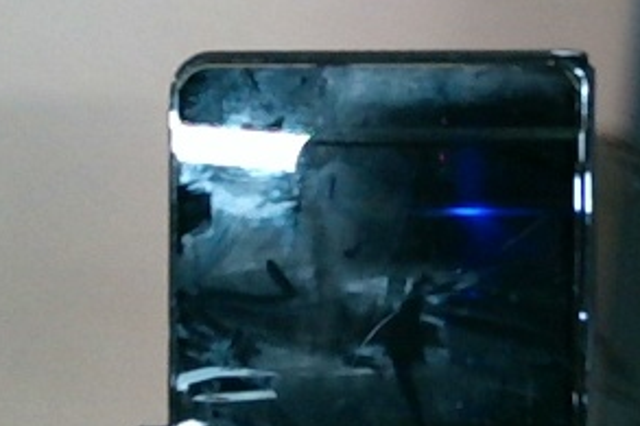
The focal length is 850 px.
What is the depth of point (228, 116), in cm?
14.9
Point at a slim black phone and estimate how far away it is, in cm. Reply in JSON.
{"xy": [381, 210], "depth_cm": 14.9}
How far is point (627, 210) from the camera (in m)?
0.382
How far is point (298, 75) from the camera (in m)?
0.148
